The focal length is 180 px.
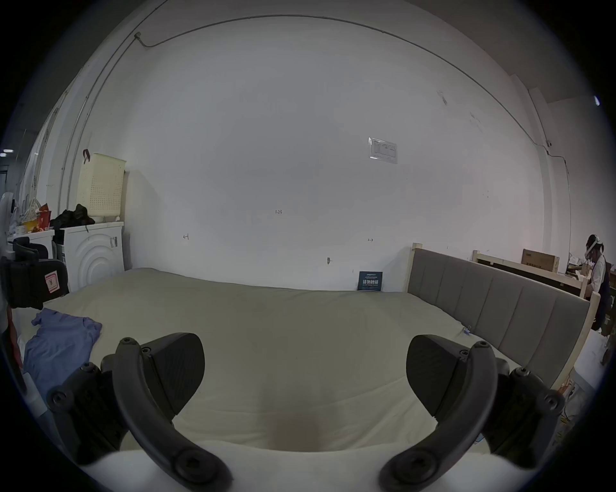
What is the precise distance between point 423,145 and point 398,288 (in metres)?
1.112

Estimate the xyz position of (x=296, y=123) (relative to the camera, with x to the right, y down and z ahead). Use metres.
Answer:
(-0.076, -0.803, 1.013)

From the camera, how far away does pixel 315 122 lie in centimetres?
102.0

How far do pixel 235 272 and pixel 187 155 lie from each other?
2.901ft

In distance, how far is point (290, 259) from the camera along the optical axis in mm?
1121

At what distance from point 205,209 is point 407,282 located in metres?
1.448

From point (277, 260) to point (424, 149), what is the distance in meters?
1.380

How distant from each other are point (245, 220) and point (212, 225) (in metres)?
0.226

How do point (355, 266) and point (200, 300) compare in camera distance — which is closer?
point (200, 300)

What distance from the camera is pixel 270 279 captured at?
112.6 cm

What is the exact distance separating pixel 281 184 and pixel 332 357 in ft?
3.110

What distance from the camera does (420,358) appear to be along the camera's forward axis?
0.212 ft

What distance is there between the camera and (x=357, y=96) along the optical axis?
3.288 feet

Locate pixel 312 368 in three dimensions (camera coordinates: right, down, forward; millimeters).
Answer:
(12, 346, 441)

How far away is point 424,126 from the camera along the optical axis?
3.483ft

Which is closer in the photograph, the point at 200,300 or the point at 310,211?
the point at 200,300

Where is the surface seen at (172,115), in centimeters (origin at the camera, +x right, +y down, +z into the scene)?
(-106.5, -103.0, 91.1)

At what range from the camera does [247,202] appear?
1.060 m

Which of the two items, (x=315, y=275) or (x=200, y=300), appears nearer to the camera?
(x=200, y=300)

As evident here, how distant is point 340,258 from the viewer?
114.5 cm

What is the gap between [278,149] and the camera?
103.1 centimetres
